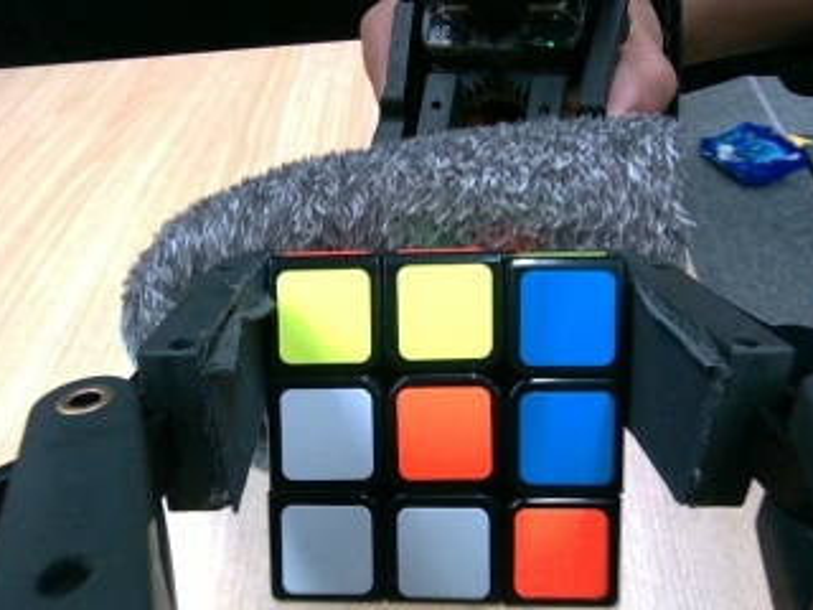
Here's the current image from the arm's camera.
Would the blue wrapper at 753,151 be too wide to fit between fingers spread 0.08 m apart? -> Yes
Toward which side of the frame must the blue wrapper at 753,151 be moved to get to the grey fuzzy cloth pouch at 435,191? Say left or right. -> left
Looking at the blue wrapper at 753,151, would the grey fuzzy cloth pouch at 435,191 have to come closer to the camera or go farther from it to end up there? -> farther
